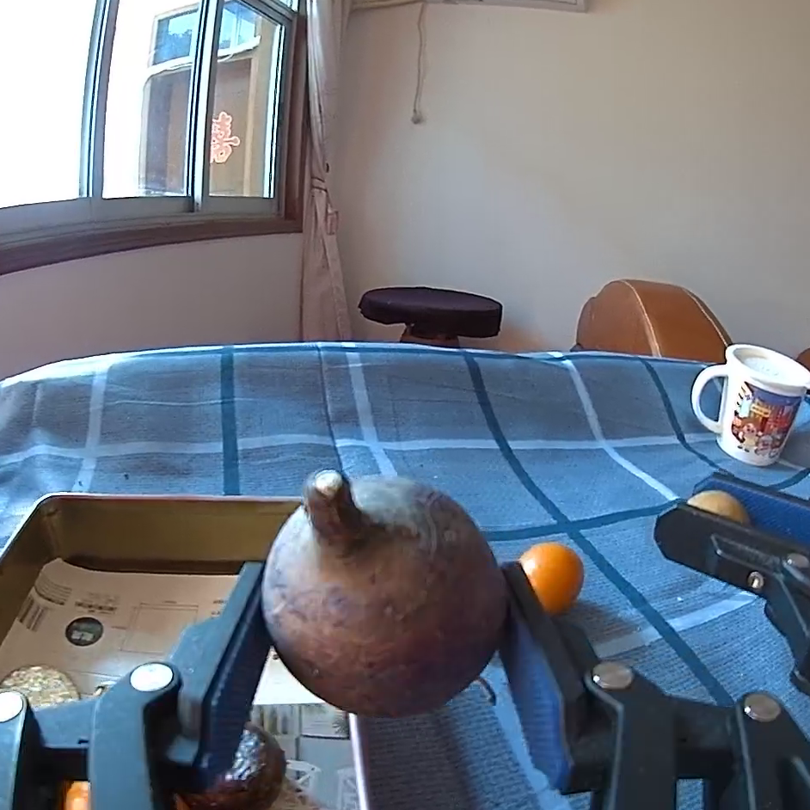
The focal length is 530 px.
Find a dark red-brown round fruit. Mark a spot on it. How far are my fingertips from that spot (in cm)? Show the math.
Where the fingertips would meet: pixel (381, 578), depth ≈ 13.1 cm
Dark red-brown round fruit: pixel (385, 592), depth ≈ 8.5 cm
Forward = object depth - fingertip depth = 8.5 - 13.1 = -4.6 cm
Right of the fingertips ≈ 0.1 cm
Down from the fingertips ≈ -1.0 cm
Straight-line distance = √(forward² + right² + down²) = √((-4.6)² + 0.1² + (-1.0)²) = 4.7 cm
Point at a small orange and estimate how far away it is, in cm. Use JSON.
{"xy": [552, 568], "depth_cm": 23.4}
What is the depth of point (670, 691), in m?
0.192
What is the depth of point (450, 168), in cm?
225.6
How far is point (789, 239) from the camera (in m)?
1.862
